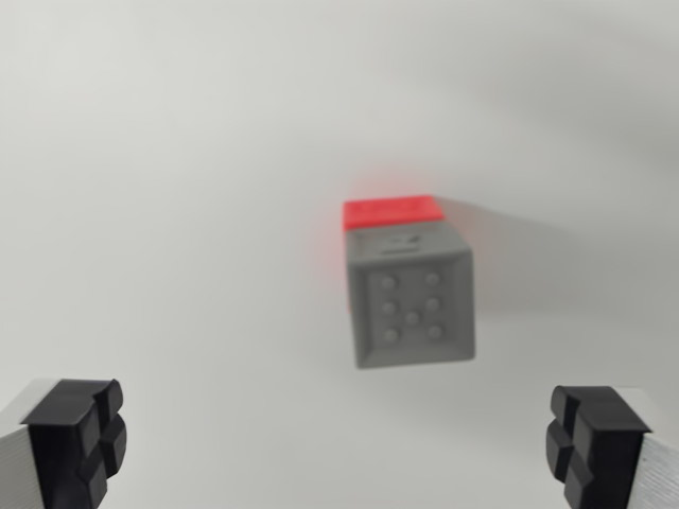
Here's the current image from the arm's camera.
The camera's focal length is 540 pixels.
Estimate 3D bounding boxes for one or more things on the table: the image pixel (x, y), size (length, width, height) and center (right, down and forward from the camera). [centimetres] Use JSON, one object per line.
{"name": "red block", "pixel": [367, 213], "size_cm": [5.3, 0.8, 5.1], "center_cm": [3.0, -2.6, 30.7]}

